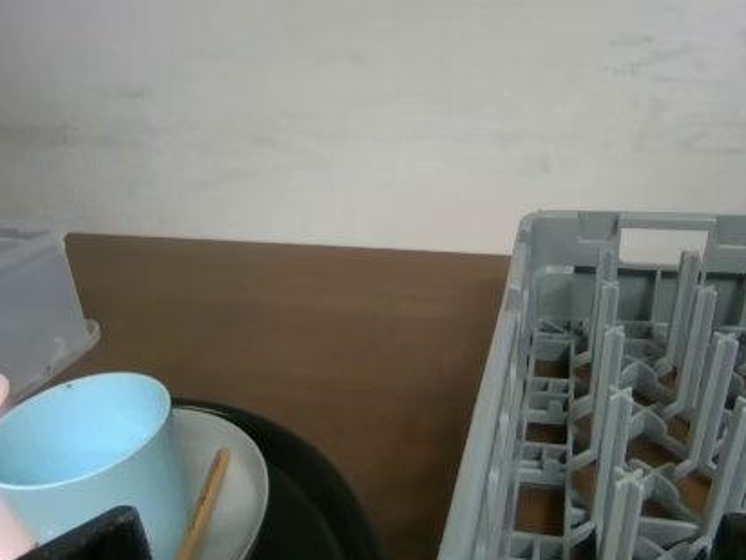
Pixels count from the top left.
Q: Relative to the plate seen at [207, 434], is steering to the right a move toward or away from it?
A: away from
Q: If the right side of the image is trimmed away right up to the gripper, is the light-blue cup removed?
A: no
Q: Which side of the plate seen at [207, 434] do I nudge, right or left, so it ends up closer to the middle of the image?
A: left
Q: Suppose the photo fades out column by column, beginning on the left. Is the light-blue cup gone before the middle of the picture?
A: yes
